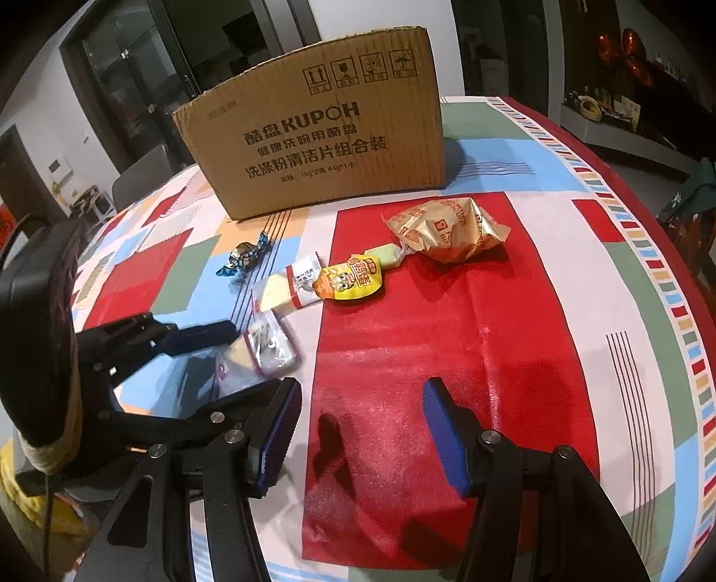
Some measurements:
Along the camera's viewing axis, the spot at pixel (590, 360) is 12 centimetres out.
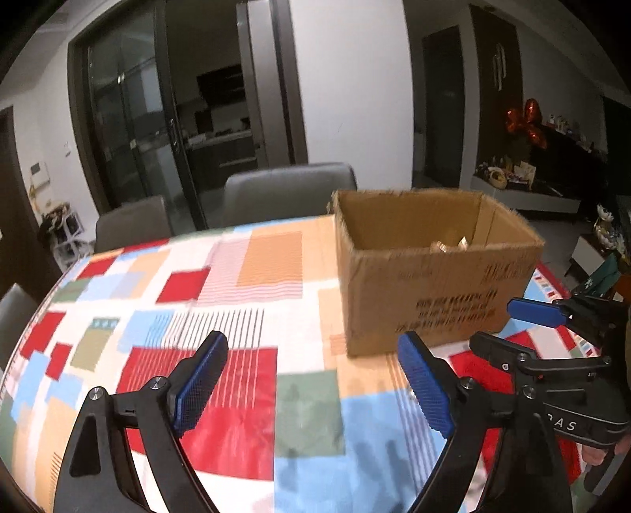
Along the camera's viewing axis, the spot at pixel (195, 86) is 230 centimetres out.
